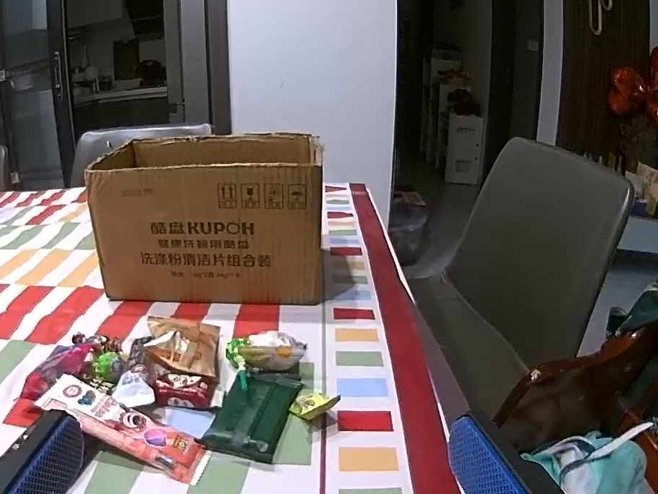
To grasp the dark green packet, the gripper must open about 5cm.
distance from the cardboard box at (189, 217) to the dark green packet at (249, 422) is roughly 21cm
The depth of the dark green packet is 30cm.
